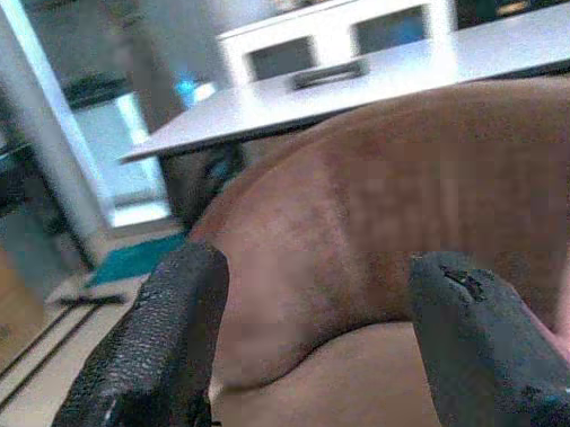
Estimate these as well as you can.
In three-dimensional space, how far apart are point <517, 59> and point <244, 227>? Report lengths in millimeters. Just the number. 605
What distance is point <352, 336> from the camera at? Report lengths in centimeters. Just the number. 81.4
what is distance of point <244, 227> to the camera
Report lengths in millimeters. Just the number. 745
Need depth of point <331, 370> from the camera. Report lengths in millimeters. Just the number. 745
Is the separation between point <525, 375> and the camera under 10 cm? yep
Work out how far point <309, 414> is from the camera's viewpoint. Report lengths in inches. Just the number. 26.0
